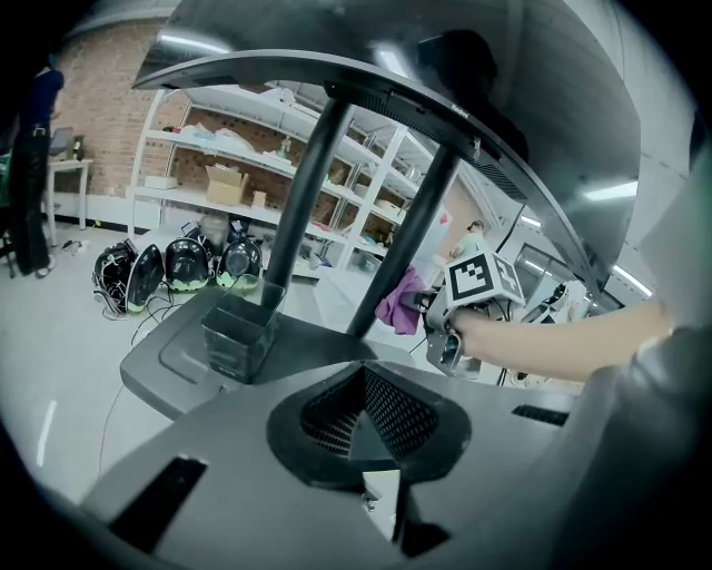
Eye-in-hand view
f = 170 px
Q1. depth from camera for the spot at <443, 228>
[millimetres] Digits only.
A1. 2443

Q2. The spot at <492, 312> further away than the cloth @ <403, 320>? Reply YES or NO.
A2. NO

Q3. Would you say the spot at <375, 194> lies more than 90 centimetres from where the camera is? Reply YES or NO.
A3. YES

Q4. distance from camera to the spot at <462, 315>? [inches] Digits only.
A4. 7.5

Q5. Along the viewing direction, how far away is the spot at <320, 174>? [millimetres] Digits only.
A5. 247

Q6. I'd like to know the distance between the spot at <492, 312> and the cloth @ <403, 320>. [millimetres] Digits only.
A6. 150

